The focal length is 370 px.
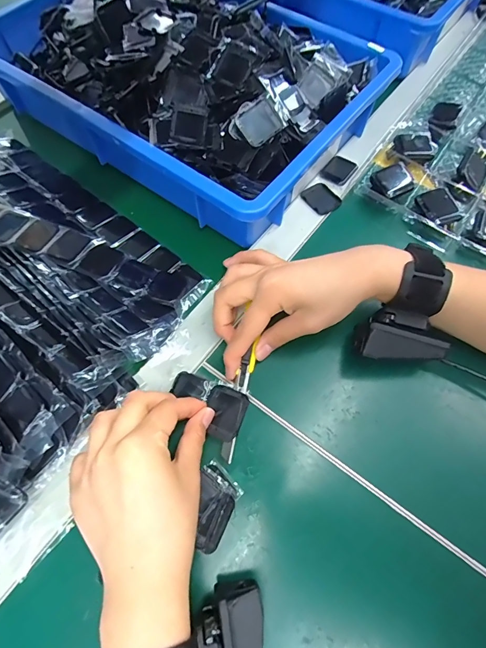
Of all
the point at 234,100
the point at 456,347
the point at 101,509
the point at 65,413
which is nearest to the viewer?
the point at 101,509

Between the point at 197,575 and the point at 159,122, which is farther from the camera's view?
the point at 159,122

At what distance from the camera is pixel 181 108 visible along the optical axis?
1.124 feet

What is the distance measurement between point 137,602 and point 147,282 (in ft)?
0.81

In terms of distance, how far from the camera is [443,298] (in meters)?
0.27

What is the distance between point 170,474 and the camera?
22.6 centimetres

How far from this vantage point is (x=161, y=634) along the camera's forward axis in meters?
0.19

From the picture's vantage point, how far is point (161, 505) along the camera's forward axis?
21.4 cm

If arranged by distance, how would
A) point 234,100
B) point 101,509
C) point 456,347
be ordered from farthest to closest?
1. point 234,100
2. point 456,347
3. point 101,509

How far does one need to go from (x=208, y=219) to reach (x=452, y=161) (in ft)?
0.98

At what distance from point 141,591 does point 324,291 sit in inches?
8.52

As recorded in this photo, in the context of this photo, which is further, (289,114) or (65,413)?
(289,114)

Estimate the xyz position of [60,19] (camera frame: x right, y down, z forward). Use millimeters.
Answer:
(-220, -367, 439)

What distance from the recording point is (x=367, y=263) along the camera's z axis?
0.28m

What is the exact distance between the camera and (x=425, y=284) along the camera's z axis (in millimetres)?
267

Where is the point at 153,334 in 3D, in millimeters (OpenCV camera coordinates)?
(-79, 9, 320)

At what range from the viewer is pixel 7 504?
0.833ft

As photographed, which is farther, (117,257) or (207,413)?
(117,257)

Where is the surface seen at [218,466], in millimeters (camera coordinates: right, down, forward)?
(-19, 112, 286)

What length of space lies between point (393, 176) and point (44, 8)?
0.49m

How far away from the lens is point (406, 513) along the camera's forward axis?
0.27 m

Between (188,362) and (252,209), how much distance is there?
14.5 centimetres

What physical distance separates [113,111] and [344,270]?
10.58 inches
